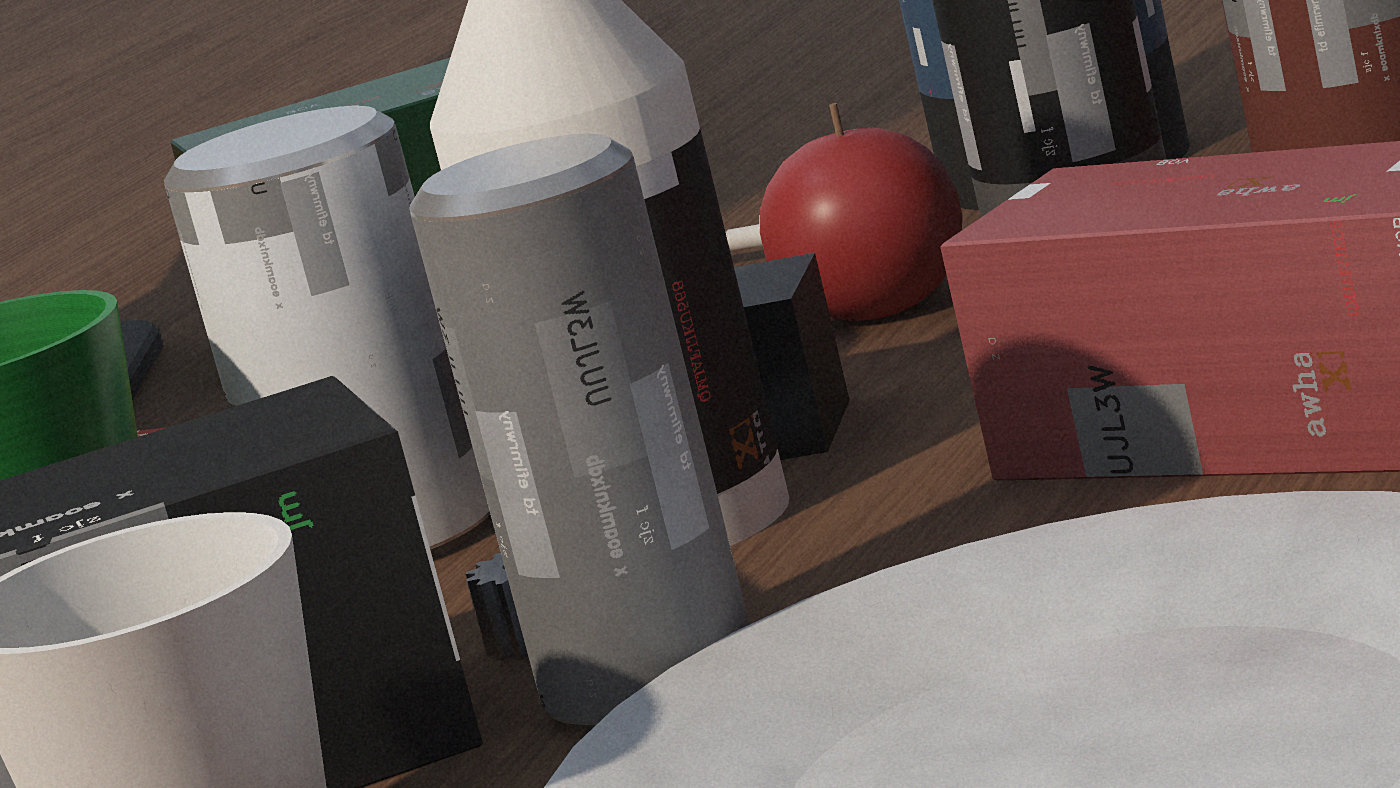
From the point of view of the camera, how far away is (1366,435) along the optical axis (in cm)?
89.1

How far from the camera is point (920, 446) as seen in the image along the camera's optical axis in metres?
1.00

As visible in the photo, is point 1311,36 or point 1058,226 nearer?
point 1058,226

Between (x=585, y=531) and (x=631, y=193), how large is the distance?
78mm

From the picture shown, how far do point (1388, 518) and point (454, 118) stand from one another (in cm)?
26.8

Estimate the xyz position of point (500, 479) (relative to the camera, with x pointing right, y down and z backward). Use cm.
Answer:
(-4.6, 2.0, -83.3)

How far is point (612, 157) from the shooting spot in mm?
820

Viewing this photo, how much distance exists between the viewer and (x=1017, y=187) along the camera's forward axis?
3.589 feet

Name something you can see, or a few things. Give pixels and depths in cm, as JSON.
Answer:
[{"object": "can", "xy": [579, 416], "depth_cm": 81.9}]

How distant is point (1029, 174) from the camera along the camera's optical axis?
3.576 ft

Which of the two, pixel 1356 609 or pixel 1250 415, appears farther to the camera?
pixel 1250 415

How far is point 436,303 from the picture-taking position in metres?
0.83

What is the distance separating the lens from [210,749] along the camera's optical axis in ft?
2.43

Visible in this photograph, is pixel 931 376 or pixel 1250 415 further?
pixel 931 376

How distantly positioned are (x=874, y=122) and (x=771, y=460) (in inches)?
18.03

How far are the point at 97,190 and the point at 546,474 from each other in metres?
0.88

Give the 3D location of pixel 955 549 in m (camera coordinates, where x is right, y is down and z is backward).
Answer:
(0.061, 0.037, -0.865)

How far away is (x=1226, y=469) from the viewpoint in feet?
3.01
